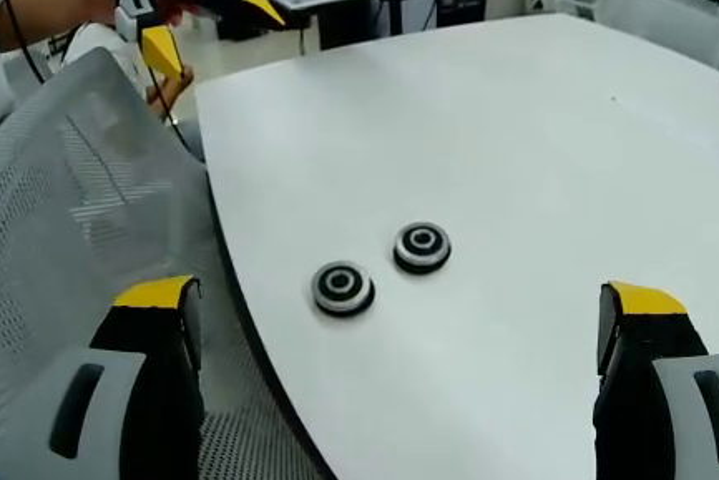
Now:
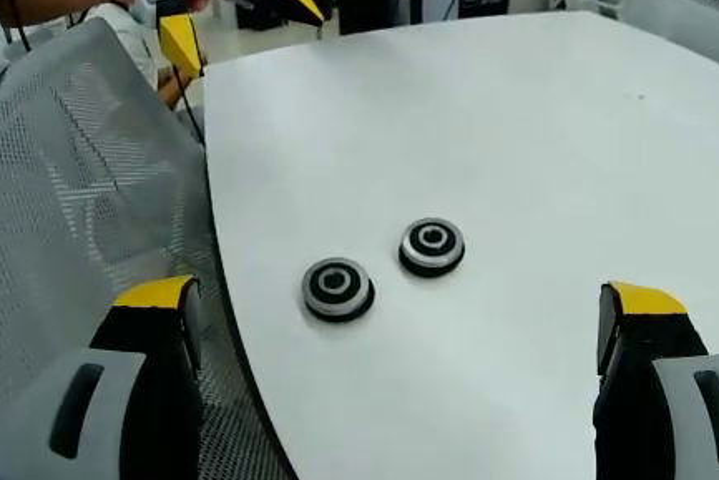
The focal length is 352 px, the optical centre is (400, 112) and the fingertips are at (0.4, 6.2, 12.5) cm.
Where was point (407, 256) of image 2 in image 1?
[401, 256]
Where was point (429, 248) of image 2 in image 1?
[419, 248]
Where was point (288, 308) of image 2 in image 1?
[298, 305]
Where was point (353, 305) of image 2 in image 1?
[357, 302]
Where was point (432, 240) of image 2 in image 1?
[422, 241]
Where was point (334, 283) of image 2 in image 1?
[340, 283]
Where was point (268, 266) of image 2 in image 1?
[277, 270]
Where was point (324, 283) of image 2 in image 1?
[331, 283]
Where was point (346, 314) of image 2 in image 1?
[351, 310]
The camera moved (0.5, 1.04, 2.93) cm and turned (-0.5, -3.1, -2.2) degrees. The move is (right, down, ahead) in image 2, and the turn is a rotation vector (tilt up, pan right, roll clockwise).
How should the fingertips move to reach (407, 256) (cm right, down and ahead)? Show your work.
Match in image 1: (401, 256)
Lens distortion: small
Corrected for the turn = (401, 256) rotated by (0.5, 3.1, 2.2) degrees = (415, 253)
Parallax in x = 415 - 407 = 8 px, too small to triangulate
Estimated depth: about 21.6 cm
Right of the camera: about 0.5 cm
Down from the camera: about 9.4 cm
Offset = (right, down, depth) - fingertips = (0.5, 9.4, 21.6) - (0.4, 6.2, 12.5) = (0.1, 3.2, 9.1) cm
Would the fingertips close on that exact spot? no
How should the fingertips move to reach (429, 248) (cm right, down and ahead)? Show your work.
Match in image 1: (419, 248)
Lens distortion: small
Corrected for the turn = (419, 248) rotated by (0.5, 3.1, 2.2) degrees = (433, 246)
Parallax in x = 433 - 429 = 4 px, too small to triangulate
Estimated depth: about 21.6 cm
Right of the camera: about 1.9 cm
Down from the camera: about 8.9 cm
Offset = (right, down, depth) - fingertips = (1.9, 8.9, 21.6) - (0.4, 6.2, 12.5) = (1.5, 2.7, 9.1) cm
Would the fingertips close on that exact spot? no
